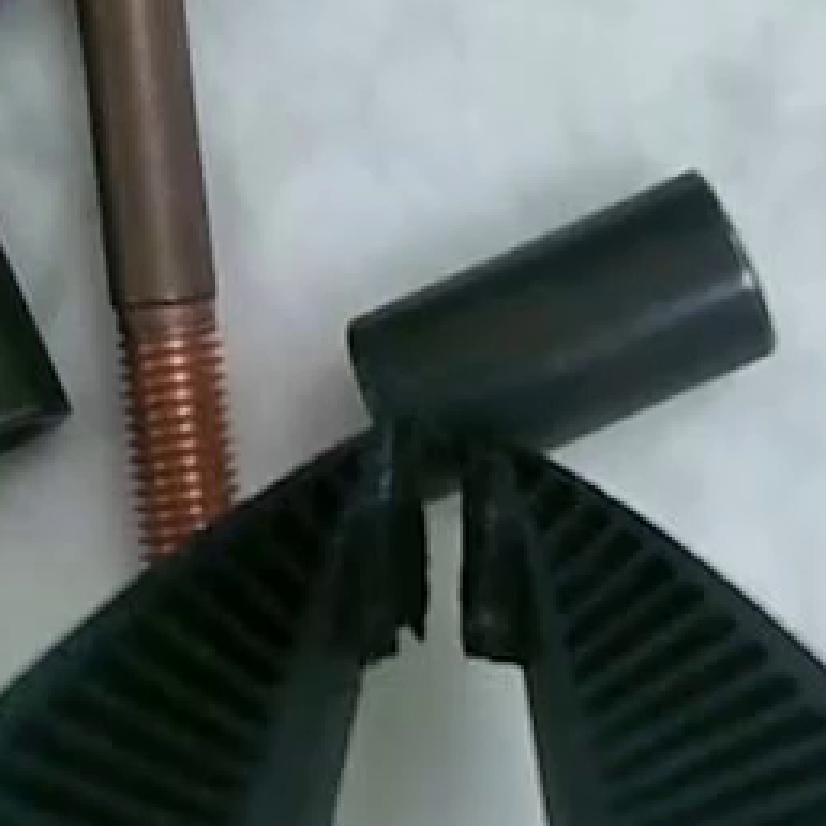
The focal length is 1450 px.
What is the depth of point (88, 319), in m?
0.137
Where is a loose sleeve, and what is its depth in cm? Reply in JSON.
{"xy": [560, 319], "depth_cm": 12.0}
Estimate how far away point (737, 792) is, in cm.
9.1
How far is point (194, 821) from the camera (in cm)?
8.9
